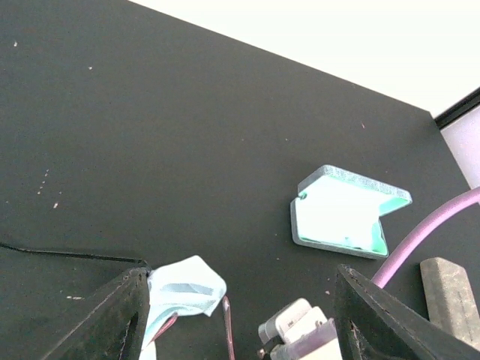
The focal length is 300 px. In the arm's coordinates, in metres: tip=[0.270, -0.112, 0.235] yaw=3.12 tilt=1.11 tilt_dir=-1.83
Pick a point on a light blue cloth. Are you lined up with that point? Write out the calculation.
Light blue cloth: at (185, 288)
Going straight down, the gripper lands at: (135, 346)
Offset right in the picture ≈ 0.038 m
Offset up in the picture ≈ 0.055 m
Picture right, in the arm's axes = (cos(yaw), sin(yaw)) = (cos(3.12), sin(3.12)) = (-1.000, 0.022)
Picture up, in the arm's axes = (-sin(yaw), cos(yaw)) = (-0.022, -1.000)
Move = offset right * picture right + offset up * picture up = 0.038 * (-1.000, 0.022) + 0.055 * (-0.022, -1.000) = (-0.039, -0.054) m
New position = tip + move = (0.270, -0.112) + (-0.039, -0.054) = (0.231, -0.166) m
Length of the move = sqrt((-0.039)^2 + (-0.054)^2) = 0.067 m
Lined up (within 0.02 m)? 0.067 >= 0.02, so no
